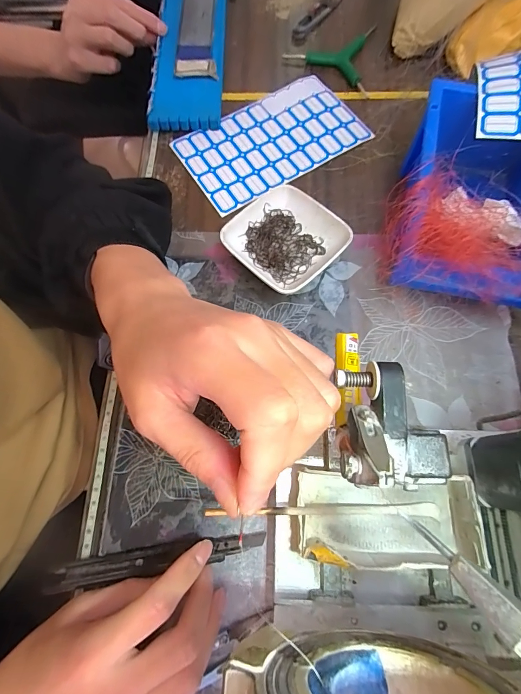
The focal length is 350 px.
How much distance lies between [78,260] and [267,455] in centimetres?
19.6

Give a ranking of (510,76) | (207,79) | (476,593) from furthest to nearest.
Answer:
(207,79) → (510,76) → (476,593)

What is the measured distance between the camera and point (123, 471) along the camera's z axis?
0.284 m

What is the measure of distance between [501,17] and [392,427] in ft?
1.519

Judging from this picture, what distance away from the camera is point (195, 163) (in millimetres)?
391

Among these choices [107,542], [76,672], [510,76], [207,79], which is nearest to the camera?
[76,672]

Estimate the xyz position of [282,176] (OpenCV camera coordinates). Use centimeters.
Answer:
(2.4, -18.6, 38.4)

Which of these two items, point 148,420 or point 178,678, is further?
point 178,678

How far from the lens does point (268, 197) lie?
349 millimetres

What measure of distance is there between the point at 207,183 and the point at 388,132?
20.5 cm

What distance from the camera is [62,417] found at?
0.387 meters

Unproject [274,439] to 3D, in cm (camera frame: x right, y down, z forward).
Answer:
(0.4, 3.0, 11.4)

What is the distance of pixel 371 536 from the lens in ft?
0.799

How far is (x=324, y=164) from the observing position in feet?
1.259

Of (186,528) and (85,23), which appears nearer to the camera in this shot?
(186,528)

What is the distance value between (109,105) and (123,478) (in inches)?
30.69

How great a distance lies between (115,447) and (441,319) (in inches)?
12.06

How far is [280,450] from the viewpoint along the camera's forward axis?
117 millimetres

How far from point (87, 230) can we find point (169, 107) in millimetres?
234

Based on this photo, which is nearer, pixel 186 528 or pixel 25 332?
pixel 186 528

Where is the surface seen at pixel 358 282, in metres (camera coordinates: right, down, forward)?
(0.094, -0.062, 0.336)

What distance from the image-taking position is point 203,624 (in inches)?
8.64

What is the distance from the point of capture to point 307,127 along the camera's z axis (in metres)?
0.402
